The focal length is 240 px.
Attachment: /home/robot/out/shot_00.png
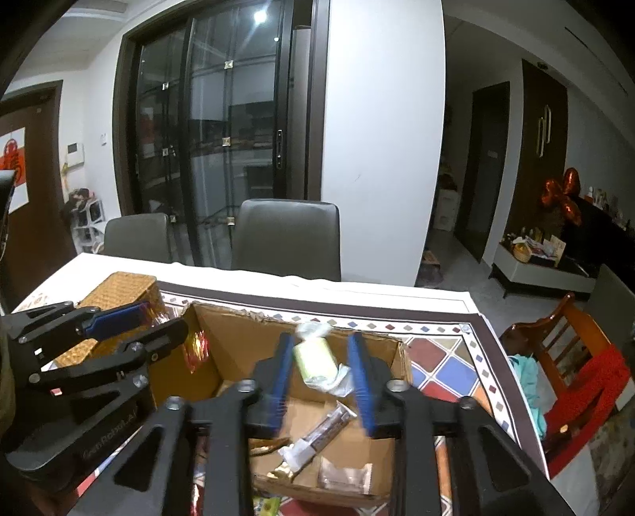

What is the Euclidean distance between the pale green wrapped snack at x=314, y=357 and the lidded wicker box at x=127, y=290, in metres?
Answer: 0.433 m
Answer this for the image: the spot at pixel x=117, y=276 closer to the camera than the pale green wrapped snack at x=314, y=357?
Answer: no
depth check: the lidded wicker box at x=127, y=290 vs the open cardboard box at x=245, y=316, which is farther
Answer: the lidded wicker box
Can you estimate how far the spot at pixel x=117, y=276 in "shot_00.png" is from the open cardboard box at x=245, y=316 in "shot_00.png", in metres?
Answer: 0.393 m
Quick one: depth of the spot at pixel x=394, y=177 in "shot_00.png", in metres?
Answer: 1.137 m
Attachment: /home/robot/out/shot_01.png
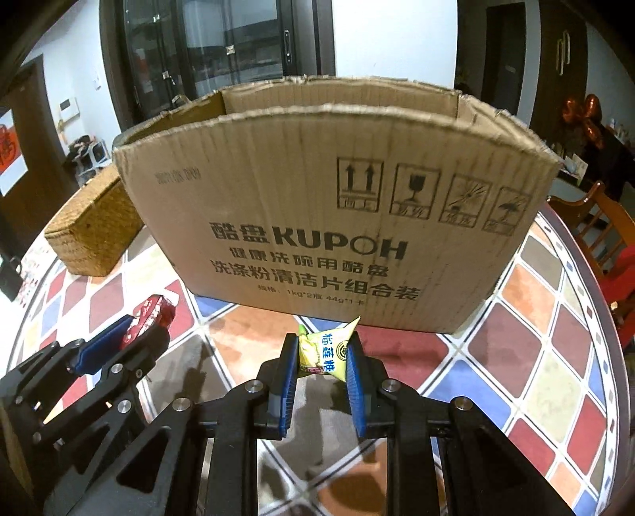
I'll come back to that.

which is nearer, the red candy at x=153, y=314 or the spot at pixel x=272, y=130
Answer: the spot at pixel x=272, y=130
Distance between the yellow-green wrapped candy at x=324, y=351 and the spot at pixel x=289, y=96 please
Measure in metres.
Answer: 0.211 m
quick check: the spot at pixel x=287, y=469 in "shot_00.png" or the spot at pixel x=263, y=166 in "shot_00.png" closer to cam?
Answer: the spot at pixel x=287, y=469 in "shot_00.png"
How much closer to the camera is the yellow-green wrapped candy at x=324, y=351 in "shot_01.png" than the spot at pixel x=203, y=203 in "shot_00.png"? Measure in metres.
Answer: 1.374 m
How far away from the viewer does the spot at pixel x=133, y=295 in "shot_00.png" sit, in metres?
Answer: 0.343 m
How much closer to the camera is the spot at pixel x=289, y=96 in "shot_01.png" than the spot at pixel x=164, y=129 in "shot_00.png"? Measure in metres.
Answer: 1.043 m
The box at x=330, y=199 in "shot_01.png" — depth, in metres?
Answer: 0.096 m
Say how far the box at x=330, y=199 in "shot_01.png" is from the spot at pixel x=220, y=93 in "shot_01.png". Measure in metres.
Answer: 0.186 m
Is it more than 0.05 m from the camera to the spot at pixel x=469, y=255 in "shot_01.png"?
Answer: yes
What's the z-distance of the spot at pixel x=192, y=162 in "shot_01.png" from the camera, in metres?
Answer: 0.091 m
